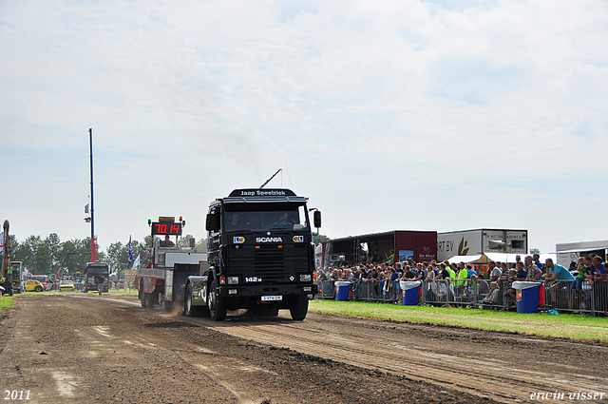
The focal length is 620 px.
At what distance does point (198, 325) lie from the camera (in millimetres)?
15320

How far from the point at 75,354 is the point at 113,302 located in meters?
21.9

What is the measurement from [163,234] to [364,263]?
1276 cm

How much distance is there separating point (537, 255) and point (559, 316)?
3.36 metres

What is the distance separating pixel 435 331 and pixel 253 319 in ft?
20.2

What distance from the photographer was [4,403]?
6230 millimetres

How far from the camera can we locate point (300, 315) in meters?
16.7

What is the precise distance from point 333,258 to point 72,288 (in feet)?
146

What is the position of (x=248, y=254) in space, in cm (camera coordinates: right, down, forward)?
(-141, 133, 1571)

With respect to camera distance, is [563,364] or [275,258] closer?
[563,364]

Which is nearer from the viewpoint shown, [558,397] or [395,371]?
[558,397]

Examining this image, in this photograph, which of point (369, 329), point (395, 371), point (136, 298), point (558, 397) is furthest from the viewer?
point (136, 298)

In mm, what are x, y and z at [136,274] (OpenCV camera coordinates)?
(-7774, 3348, 28719)

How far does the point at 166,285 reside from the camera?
21.7 metres

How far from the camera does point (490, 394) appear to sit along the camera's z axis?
250 inches

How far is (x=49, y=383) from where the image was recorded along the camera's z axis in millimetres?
7277

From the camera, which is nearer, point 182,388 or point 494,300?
point 182,388

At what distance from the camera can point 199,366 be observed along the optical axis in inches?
335

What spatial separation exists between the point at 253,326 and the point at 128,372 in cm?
718

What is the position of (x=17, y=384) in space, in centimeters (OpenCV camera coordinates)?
(-333, 212, 720)

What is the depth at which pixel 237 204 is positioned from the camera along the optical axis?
15953mm

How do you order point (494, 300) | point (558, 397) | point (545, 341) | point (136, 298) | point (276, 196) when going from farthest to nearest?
1. point (136, 298)
2. point (494, 300)
3. point (276, 196)
4. point (545, 341)
5. point (558, 397)

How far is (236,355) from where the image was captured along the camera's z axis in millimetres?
9508
